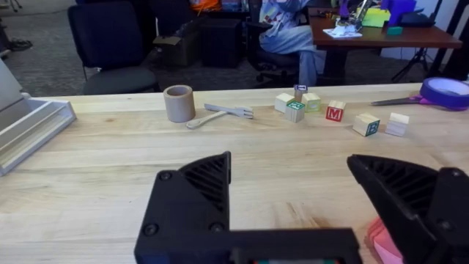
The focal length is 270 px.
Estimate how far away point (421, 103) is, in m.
0.577
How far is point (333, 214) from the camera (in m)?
0.355
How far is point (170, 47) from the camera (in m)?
2.472
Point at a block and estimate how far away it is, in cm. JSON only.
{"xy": [367, 122], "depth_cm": 47.7}
